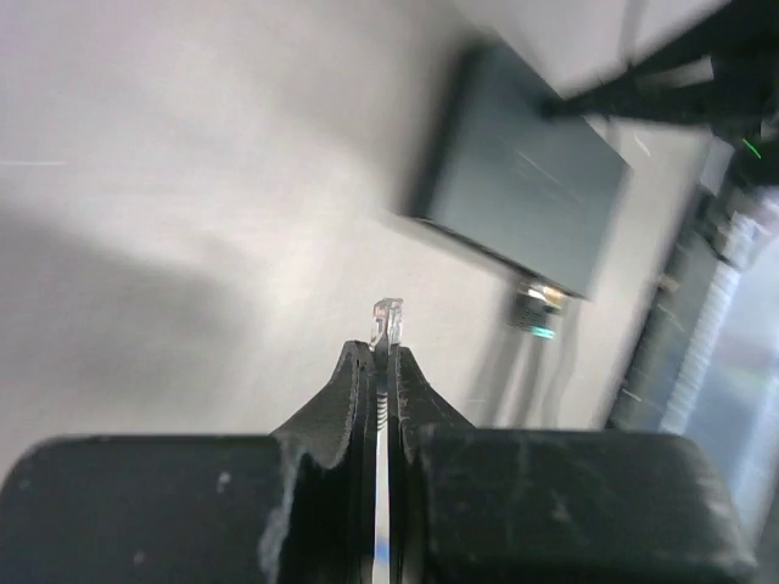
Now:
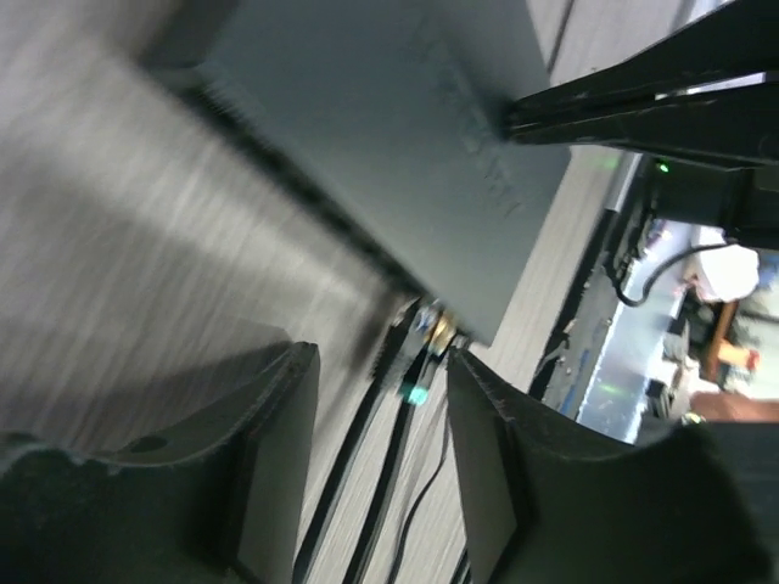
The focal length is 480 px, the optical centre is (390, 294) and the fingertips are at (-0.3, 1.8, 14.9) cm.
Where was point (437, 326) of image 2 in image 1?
[550, 292]
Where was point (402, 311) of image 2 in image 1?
[523, 285]
